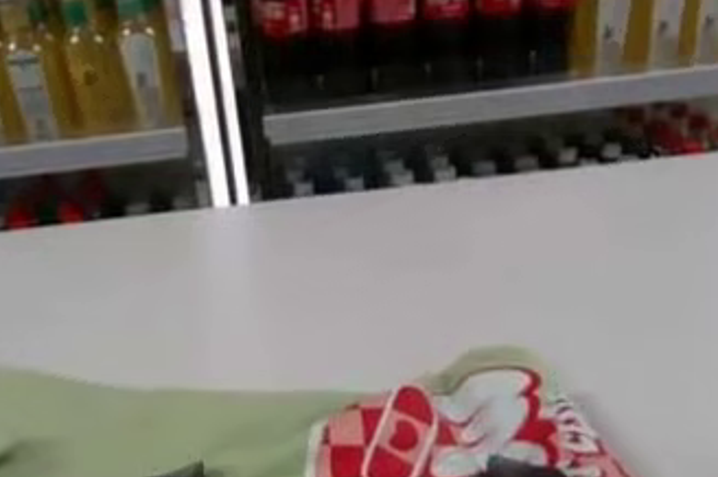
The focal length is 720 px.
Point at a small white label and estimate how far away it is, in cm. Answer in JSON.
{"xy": [25, 64], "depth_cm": 91.3}
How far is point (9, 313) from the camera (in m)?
0.358
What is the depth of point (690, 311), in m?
0.304
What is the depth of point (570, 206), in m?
0.421
